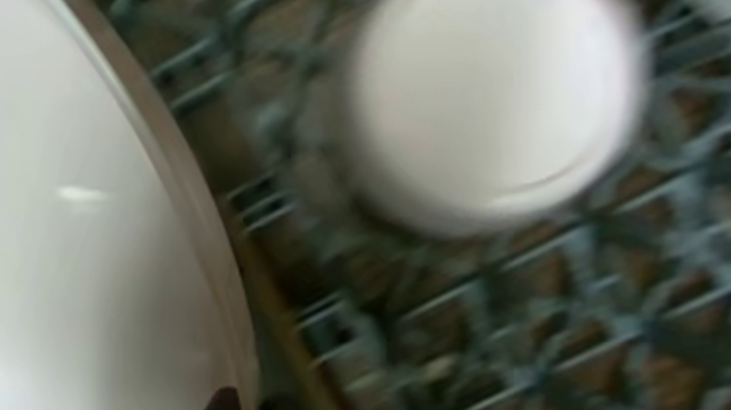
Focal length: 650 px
pixel x=658, y=267 depth from viewpoint ... 320 mm
pixel x=20, y=211 depth from viewpoint ... 123 mm
pixel x=524, y=188 depth from viewpoint ... 234 mm
pixel x=224, y=399 depth from viewpoint ... 86 mm
pixel x=463, y=333 depth from viewpoint ... 319 mm
pixel x=449, y=64 depth from viewpoint ... 229 mm
depth reading for pixel x=243, y=48 ... 307 mm
real distance pixel x=243, y=48 to pixel x=658, y=267 ... 217 mm
